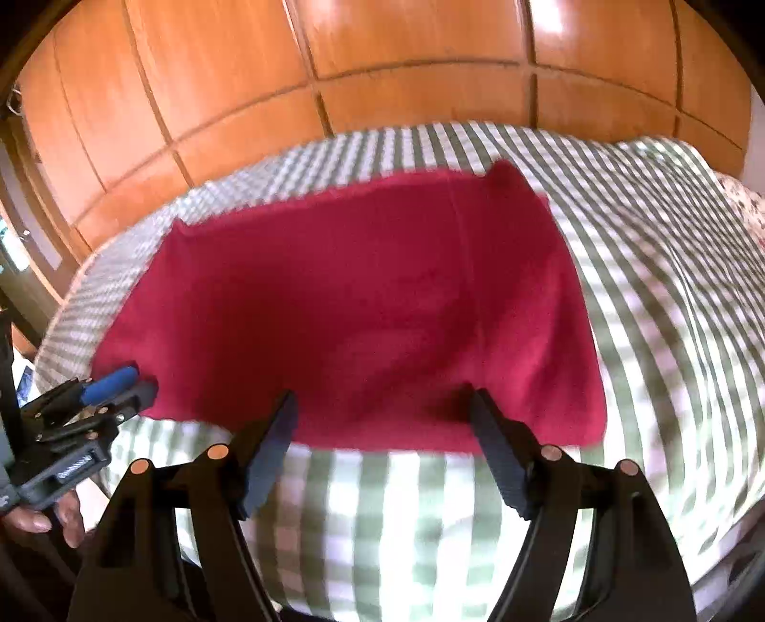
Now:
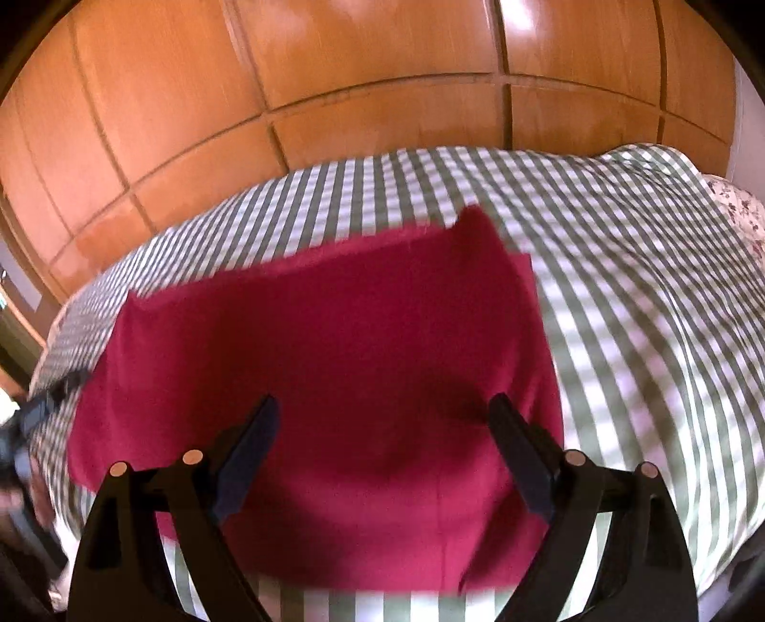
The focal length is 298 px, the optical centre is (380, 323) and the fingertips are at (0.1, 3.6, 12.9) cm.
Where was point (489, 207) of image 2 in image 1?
[517, 167]
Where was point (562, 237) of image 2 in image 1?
[577, 198]
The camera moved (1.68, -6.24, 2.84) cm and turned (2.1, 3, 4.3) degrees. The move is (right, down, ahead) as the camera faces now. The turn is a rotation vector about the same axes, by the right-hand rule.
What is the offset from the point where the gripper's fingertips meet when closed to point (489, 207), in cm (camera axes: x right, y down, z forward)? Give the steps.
Match in image 1: (517, 167)
Lens distortion: too large to triangulate
Estimated depth ≈ 28.1 cm
Right of the camera ≈ 11.5 cm
Down from the camera ≈ -12.1 cm
From the fingertips = (right, down, depth) − fingertips = (11.5, -12.1, 28.1) − (0.1, 3.6, 12.9) = (11.4, -15.7, 15.2) cm
Is that point where the fingertips would close? no
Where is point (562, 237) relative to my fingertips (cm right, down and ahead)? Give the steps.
Match in image 1: (577, 198)
Lens distortion: too large to triangulate
Estimated depth ≈ 25.1 cm
Right of the camera ≈ 18.5 cm
Down from the camera ≈ -8.7 cm
From the fingertips = (right, down, depth) − fingertips = (18.5, -8.7, 25.1) − (0.1, 3.6, 12.9) = (18.4, -12.3, 12.2) cm
Is that point where the fingertips would close? no
